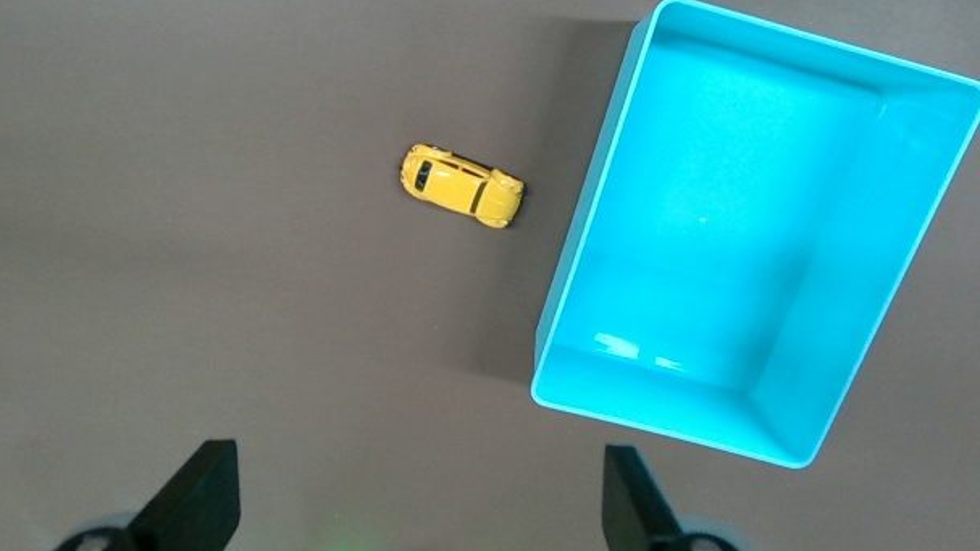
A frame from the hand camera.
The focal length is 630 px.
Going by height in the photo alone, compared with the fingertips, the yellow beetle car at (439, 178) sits higher.
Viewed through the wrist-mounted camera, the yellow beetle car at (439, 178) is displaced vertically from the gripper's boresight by 61 millimetres up.
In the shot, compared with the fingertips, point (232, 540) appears lower.
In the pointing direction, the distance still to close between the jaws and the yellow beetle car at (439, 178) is 374 millimetres.
